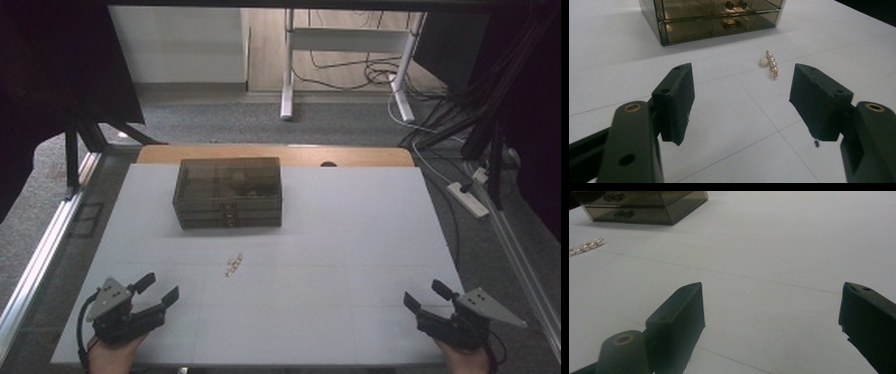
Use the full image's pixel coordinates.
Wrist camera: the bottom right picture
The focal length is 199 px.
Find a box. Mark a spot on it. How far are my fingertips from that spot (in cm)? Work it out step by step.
Where the fingertips would meet: pixel (770, 294), depth ~ 11.2 cm
Box: pixel (643, 202), depth ~ 34.9 cm
Forward = object depth - fingertip depth = 34.9 - 11.2 = 23.7 cm
Right of the fingertips ~ -20.5 cm
Down from the fingertips ~ -15.1 cm
Total distance = sqrt(forward**2 + right**2 + down**2) = sqrt(23.7**2 + (-20.5)**2 + (-15.1)**2) = 34.8 cm
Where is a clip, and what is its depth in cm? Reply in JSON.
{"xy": [583, 245], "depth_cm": 33.0}
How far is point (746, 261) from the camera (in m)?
0.247
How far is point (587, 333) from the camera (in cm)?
19.0
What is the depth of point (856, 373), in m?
0.133
